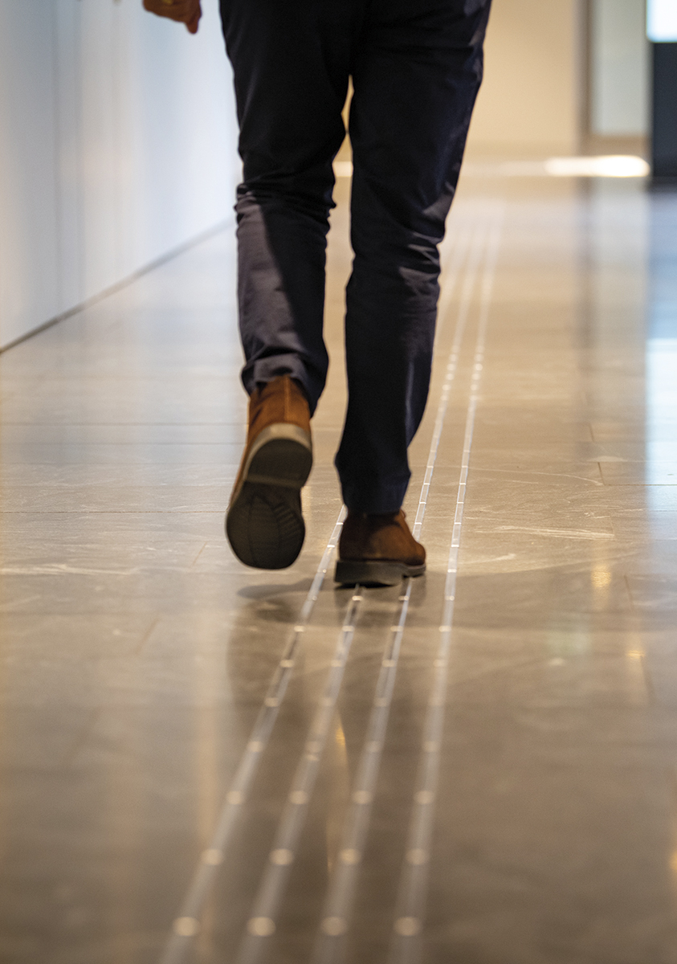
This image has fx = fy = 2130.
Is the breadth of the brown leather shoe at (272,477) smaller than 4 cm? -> no
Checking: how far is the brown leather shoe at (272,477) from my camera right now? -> I'd estimate 2736 mm.
